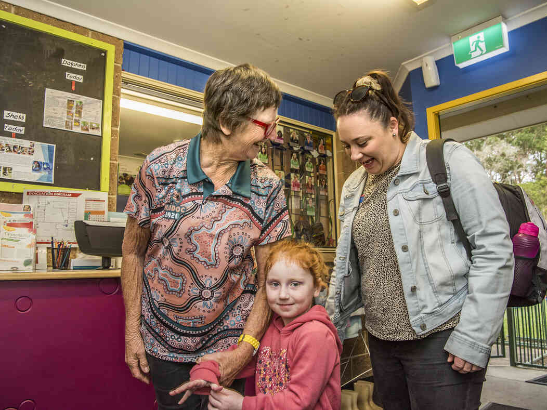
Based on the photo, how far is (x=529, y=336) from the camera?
4.57m

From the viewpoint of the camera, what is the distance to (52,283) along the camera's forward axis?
1.77 meters

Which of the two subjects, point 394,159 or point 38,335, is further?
point 38,335

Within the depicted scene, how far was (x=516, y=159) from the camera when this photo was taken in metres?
8.04

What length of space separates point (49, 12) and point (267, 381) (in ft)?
10.3

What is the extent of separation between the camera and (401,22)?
324 cm

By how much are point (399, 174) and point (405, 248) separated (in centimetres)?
26

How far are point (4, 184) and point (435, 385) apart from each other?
2812mm

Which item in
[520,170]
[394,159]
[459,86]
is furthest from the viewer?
[520,170]

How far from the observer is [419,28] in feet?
11.0

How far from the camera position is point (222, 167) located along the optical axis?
119cm

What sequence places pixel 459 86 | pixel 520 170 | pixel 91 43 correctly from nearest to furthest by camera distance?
pixel 91 43, pixel 459 86, pixel 520 170

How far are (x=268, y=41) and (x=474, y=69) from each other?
1.93 m

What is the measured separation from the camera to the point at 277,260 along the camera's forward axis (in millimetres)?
1287

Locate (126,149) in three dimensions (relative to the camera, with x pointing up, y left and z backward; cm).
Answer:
(51, 136, -359)

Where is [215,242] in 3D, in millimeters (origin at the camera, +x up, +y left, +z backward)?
(-104, 162, -1069)

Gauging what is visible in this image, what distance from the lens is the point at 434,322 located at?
1132 millimetres

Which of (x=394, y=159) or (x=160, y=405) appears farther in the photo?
(x=394, y=159)

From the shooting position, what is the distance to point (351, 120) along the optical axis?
53.9 inches

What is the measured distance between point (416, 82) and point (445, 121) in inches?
46.1

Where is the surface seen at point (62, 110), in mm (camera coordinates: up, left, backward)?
(702, 1576, -2896)

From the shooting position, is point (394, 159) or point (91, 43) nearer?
point (394, 159)

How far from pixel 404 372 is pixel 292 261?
52 centimetres
